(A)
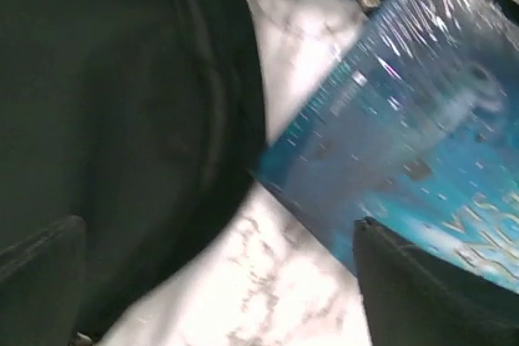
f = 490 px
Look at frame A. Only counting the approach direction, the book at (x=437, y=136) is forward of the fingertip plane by 0.078m.
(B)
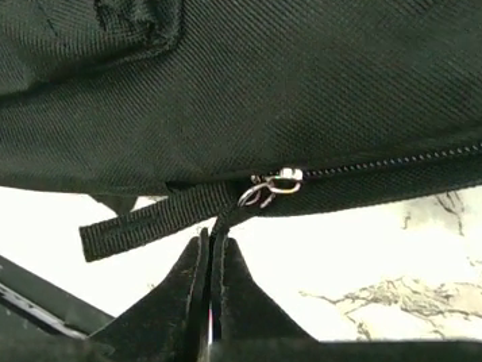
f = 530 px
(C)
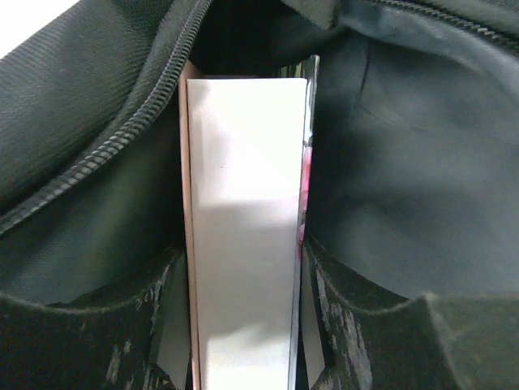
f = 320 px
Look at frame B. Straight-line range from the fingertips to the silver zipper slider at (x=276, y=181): 0.029m.
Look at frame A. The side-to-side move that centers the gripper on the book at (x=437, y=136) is 0.100m right.
